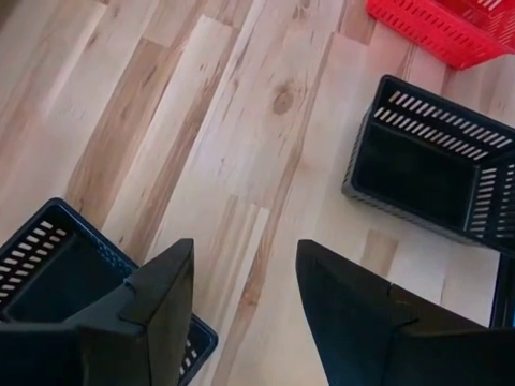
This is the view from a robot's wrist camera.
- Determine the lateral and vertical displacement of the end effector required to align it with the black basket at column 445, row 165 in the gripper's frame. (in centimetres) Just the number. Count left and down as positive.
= (-21.9, 3.5)
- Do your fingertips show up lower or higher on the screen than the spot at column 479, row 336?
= higher
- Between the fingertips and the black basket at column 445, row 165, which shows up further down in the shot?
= the fingertips
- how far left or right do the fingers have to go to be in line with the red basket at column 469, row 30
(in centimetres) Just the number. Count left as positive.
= -22.4
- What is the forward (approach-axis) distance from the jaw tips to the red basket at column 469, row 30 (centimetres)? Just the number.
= 26.3
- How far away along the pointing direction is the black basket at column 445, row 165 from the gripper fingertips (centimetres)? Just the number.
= 24.7
